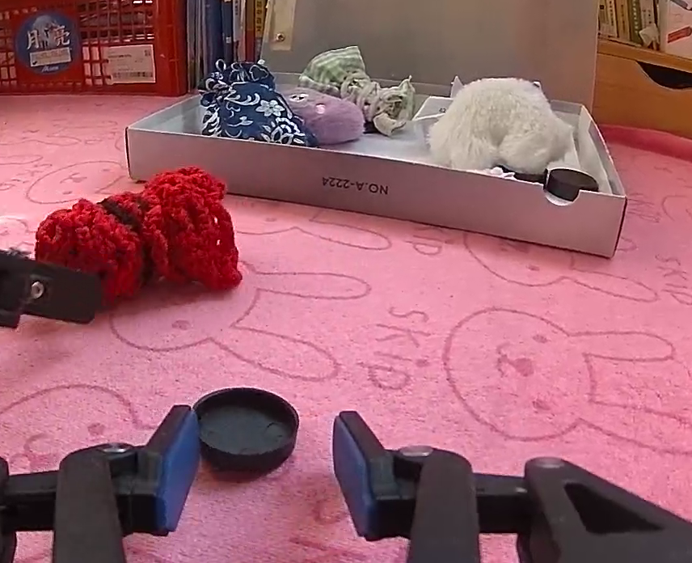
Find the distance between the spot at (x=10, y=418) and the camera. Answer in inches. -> I'd say 7.0 inches.
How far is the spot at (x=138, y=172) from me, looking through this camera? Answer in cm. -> I'd say 36.0 centimetres.
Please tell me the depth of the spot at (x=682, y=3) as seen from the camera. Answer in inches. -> It's roughly 18.0 inches from the lens.
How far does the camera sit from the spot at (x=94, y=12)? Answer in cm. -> 58.1 centimetres from the camera.
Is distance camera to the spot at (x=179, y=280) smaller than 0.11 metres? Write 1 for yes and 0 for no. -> 0
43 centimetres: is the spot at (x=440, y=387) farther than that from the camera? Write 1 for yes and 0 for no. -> 0
